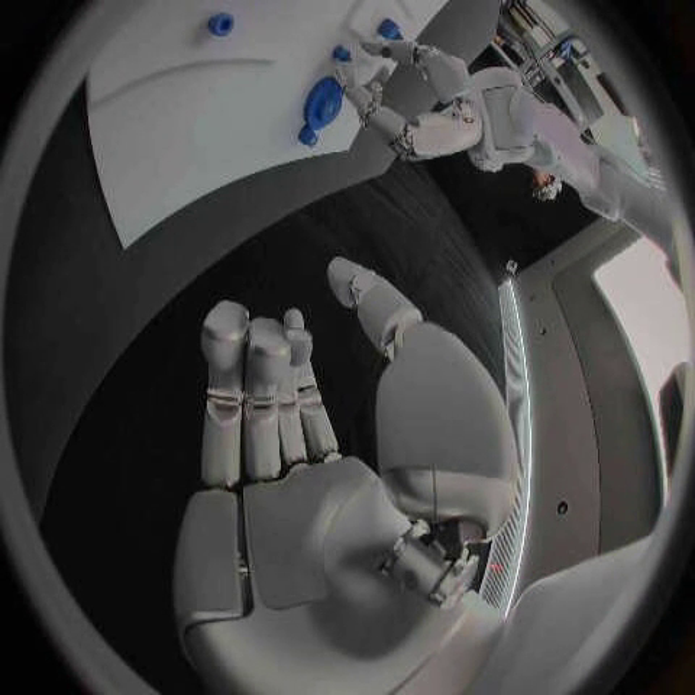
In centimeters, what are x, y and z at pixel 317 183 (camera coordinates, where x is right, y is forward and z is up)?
(-5.2, 36.0, 28.0)

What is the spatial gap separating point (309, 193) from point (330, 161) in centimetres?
7.1

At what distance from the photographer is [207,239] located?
0.694 feet

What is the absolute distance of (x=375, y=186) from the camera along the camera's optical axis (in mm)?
1250

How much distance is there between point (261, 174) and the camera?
215 mm

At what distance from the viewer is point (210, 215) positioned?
18.8cm

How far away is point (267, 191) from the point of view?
0.252 meters

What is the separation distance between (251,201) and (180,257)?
0.120 metres

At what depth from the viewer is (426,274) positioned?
126.7 cm

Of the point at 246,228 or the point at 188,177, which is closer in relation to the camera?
the point at 188,177

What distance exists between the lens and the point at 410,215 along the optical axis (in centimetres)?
138.5

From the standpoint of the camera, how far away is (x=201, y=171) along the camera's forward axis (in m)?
0.129

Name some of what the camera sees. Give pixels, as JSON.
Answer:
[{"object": "pale strip", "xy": [517, 380]}, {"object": "grey floor", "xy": [572, 312]}]

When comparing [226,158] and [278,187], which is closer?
[226,158]

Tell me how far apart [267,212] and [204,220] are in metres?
0.128

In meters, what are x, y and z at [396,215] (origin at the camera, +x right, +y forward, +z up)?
(0.403, 1.300, 0.788)

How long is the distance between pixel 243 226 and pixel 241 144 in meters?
0.132
